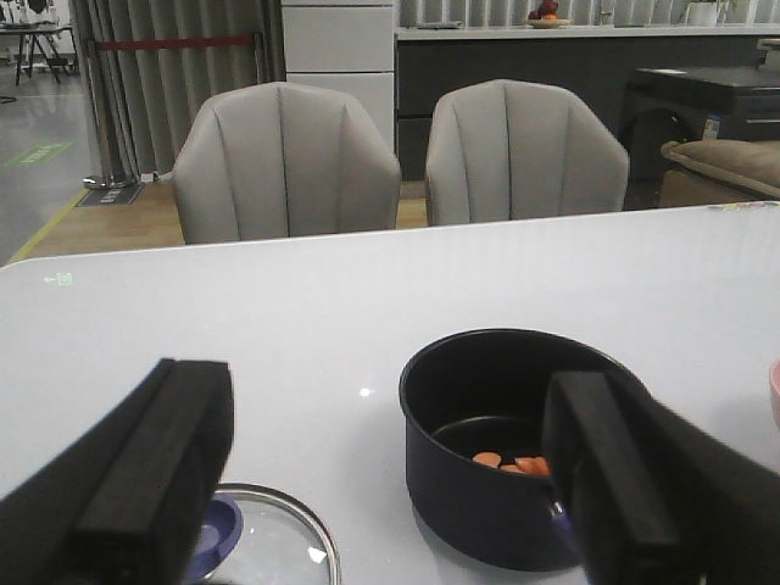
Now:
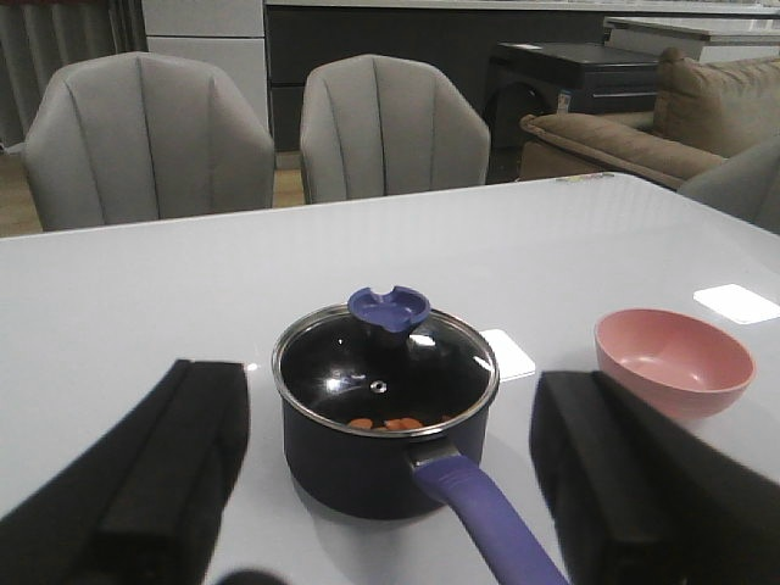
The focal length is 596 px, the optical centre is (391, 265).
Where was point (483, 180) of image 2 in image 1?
[619, 208]
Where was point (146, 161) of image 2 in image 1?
[281, 184]
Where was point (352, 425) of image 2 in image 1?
[477, 460]
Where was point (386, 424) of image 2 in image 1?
[517, 462]
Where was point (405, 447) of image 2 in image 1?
[542, 490]
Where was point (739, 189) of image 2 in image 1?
out of view
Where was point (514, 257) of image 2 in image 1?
[661, 290]
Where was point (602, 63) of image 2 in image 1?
[758, 87]
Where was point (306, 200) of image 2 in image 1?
[429, 224]
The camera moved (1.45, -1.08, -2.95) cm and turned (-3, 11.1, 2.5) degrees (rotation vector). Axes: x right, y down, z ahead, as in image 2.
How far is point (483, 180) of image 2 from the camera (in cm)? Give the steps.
Same point in image 1: (619, 208)
Lens distortion: small
Without the rotation = (619, 208) rotated by (3, -11.1, -2.5) degrees = (492, 173)
Disparity in x = 492 - 483 = 9 px, too small to triangulate
Depth by eye ~ 146.8 cm
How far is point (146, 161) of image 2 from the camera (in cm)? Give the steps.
Same point in image 1: (281, 184)
Lens distortion: small
Without the rotation = (281, 184) rotated by (3, -11.1, -2.5) degrees = (150, 154)
Disparity in y = 154 - 161 = -7 px, too small to triangulate
Depth by eye ~ 131.1 cm
